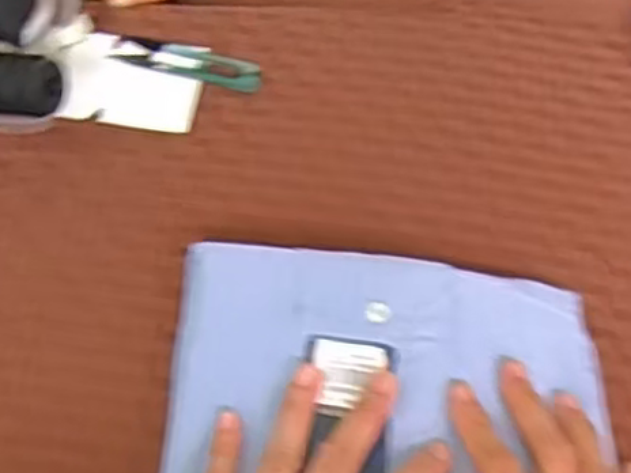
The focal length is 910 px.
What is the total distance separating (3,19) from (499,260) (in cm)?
34.8

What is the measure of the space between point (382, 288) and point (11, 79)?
0.787ft

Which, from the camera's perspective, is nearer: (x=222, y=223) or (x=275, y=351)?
(x=275, y=351)

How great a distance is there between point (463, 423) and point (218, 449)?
11.9 cm

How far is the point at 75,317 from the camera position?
49.9 cm

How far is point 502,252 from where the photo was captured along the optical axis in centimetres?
54.1

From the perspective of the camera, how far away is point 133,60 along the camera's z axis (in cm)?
59.4

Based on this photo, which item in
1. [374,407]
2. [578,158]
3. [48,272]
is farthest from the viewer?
[578,158]

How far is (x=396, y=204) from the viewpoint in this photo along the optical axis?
0.56 metres

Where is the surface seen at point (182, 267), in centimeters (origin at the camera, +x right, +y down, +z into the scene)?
(-7.8, 1.7, 52.3)

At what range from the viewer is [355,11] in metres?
0.62

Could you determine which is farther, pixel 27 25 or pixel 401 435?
pixel 27 25

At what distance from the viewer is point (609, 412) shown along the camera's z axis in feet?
1.64

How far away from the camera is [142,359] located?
493 millimetres

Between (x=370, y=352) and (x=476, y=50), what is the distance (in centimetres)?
24.1

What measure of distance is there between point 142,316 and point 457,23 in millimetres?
294

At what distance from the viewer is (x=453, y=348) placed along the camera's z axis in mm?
479

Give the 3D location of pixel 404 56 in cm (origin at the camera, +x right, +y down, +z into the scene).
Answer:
(5.8, -12.1, 60.5)

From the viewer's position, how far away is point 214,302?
1.582 ft

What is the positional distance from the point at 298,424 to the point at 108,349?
4.57 inches

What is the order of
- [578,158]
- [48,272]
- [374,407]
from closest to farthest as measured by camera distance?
1. [374,407]
2. [48,272]
3. [578,158]

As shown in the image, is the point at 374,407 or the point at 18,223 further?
the point at 18,223

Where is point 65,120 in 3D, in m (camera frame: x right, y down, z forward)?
(-0.159, -0.074, 0.560)
